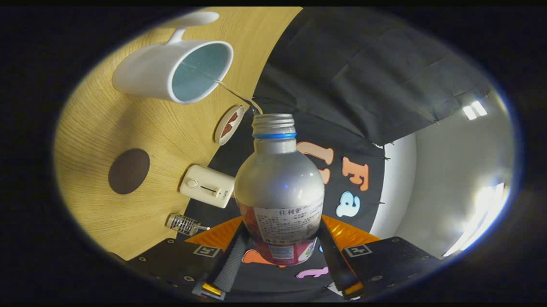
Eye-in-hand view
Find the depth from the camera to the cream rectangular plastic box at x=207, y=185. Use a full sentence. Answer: In camera coordinates, the cream rectangular plastic box at x=207, y=185 has a depth of 49.2 cm.
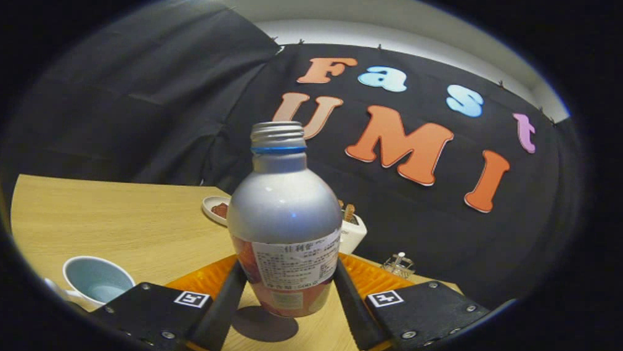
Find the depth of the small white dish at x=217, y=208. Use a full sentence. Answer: In camera coordinates, the small white dish at x=217, y=208 has a depth of 59.1 cm.
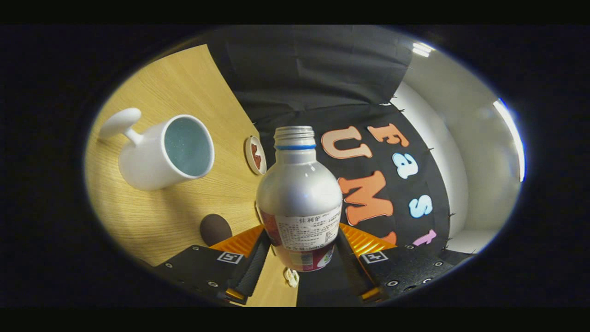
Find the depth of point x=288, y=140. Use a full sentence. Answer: In camera coordinates, point x=288, y=140 has a depth of 9.6 cm.
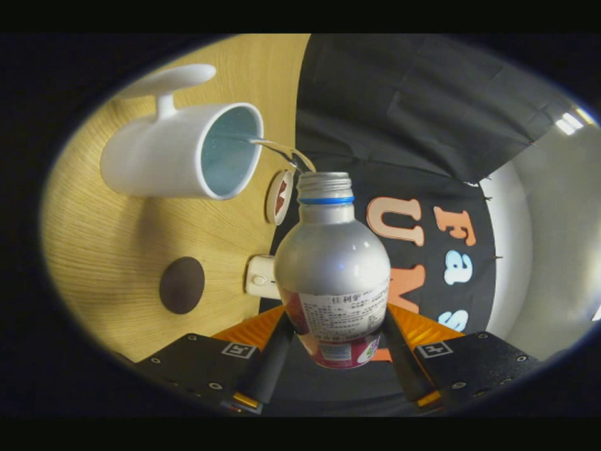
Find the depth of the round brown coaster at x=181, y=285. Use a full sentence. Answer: In camera coordinates, the round brown coaster at x=181, y=285 has a depth of 23.5 cm.
